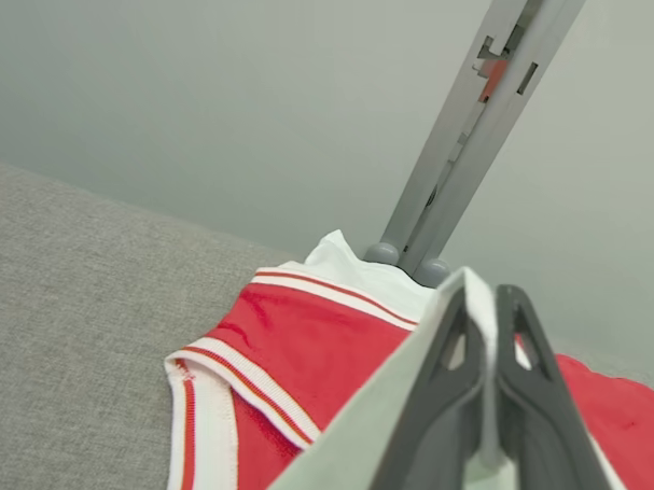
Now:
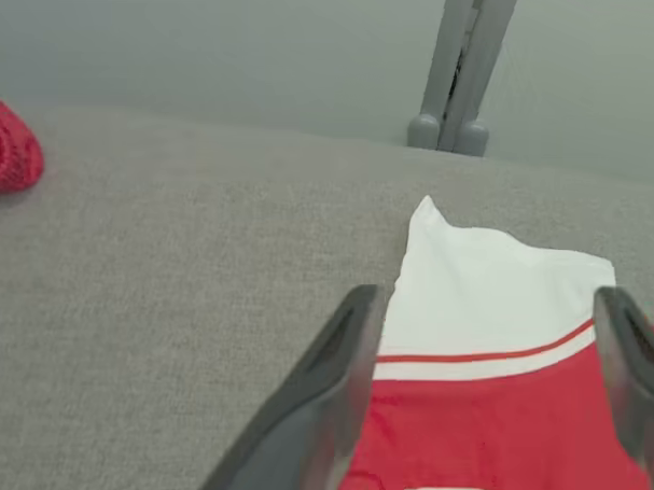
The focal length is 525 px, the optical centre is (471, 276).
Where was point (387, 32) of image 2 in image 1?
[362, 156]
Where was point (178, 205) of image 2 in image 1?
[21, 289]
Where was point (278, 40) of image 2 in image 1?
[245, 140]
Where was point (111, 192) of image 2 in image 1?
out of view
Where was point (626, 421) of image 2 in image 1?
on the gripper
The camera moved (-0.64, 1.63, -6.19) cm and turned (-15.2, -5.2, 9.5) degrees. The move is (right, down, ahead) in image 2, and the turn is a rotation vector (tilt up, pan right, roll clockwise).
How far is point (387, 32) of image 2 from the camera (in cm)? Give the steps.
Same point in image 1: (362, 156)
Lens distortion: small
Corrected for the turn = (362, 156) rotated by (15.2, 5.2, -9.5) degrees = (371, 19)
Disparity in x = 371 - 387 = -16 px
Pixels from centre = 371 - 471 = -100 px
Depth = (focal length * move right - pixels from centre * move ahead) / disparity = (525 * (-0.64) - (-100) * (-6.19)) / (-16) = (-336 - 619) / (-16) = -955 / (-16) = 59.7 cm
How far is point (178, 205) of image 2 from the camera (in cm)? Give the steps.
Same point in image 1: (21, 289)
Lens distortion: too large to triangulate
Depth by eye ≈ 28.6 cm
